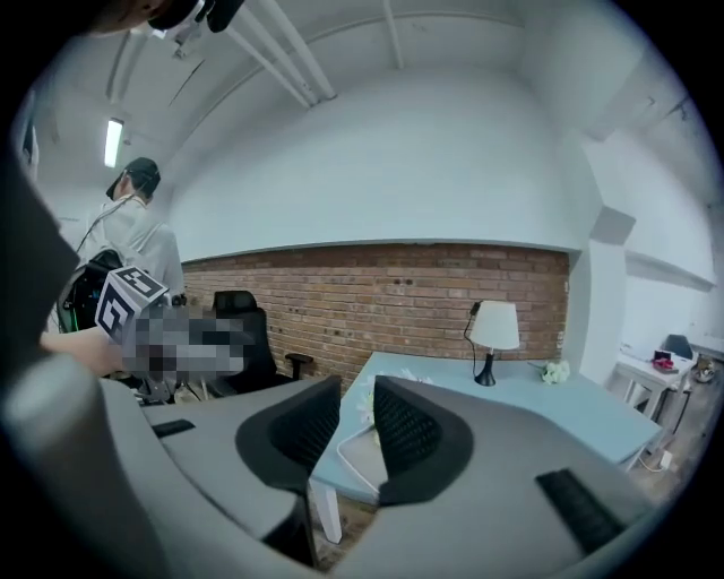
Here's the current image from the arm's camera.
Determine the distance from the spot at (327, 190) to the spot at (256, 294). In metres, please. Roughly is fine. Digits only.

1.03

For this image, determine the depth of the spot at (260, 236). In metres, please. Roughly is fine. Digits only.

1.15

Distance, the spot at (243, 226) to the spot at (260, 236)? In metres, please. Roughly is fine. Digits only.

0.27

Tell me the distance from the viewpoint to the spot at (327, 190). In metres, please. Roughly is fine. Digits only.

0.96

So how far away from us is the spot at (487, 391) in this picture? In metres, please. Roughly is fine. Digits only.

0.54

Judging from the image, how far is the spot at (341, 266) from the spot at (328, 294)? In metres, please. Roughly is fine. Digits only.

0.20

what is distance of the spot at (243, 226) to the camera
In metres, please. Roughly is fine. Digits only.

1.22

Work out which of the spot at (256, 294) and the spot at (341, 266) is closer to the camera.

spot at (341, 266)

